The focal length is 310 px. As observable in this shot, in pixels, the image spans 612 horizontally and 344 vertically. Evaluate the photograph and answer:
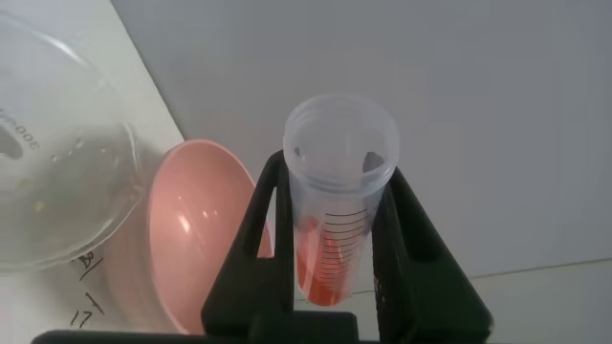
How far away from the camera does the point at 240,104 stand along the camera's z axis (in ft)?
0.98

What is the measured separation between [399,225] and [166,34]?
281 mm

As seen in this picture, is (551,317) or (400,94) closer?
(400,94)

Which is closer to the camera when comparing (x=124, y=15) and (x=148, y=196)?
(x=148, y=196)

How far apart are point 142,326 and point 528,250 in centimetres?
36.2

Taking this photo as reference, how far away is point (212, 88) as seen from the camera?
0.29 m

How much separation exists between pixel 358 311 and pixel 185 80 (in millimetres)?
341

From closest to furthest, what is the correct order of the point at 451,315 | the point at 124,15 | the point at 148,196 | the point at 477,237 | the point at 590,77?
1. the point at 451,315
2. the point at 148,196
3. the point at 590,77
4. the point at 124,15
5. the point at 477,237

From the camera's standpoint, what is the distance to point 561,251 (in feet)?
1.04

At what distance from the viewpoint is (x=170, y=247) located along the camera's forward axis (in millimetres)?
248

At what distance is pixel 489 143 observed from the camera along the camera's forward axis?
10.99 inches

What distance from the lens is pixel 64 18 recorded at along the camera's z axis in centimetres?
22.9

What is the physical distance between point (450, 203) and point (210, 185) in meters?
0.23

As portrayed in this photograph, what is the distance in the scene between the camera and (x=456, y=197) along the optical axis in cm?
30.9

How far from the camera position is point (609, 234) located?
0.30 meters

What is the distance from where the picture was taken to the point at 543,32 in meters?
0.23

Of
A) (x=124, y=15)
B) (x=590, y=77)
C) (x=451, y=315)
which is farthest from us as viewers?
(x=124, y=15)

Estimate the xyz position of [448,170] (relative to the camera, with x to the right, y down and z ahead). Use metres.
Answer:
(0.139, -0.005, 0.297)

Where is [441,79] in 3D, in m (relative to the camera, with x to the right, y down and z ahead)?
(0.116, -0.081, 0.260)

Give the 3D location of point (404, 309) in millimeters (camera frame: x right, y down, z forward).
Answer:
(22, 29, 68)

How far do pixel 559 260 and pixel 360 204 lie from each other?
34.7 cm

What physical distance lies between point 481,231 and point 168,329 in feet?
0.99

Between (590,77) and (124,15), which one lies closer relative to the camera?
(590,77)
